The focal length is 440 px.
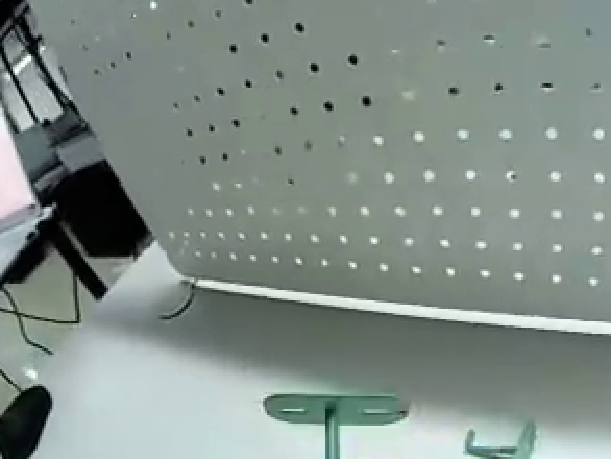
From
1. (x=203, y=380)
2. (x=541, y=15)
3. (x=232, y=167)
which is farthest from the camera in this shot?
(x=203, y=380)

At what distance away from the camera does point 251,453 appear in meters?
0.289

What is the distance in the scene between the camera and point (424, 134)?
0.794 feet

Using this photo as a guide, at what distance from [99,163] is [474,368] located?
266.4cm

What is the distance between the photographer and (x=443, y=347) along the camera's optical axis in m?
0.307

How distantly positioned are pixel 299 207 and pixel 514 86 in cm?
18.2

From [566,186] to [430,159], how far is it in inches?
3.20

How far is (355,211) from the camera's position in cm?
30.7

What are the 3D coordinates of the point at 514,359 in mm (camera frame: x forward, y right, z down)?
(274, 146, 90)

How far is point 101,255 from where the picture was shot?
109.61 inches

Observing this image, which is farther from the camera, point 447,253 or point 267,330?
point 267,330

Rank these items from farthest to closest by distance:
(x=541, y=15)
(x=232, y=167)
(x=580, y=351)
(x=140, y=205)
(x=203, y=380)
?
(x=140, y=205)
(x=203, y=380)
(x=232, y=167)
(x=580, y=351)
(x=541, y=15)

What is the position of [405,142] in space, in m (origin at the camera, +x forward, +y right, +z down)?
(0.252, 0.059, -0.052)

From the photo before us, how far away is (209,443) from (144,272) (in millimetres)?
323

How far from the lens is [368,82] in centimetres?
23.9

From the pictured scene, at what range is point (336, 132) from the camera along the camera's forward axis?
0.892 feet

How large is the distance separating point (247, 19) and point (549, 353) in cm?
29.7

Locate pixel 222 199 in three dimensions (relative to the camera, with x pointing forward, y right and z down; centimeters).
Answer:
(36.9, -7.1, -2.6)

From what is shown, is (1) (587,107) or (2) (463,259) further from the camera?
(2) (463,259)

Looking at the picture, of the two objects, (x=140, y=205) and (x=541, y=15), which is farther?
(x=140, y=205)

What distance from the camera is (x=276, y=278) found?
0.406 metres

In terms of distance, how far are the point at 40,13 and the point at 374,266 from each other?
38.4 centimetres

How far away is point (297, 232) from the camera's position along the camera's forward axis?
35.1cm
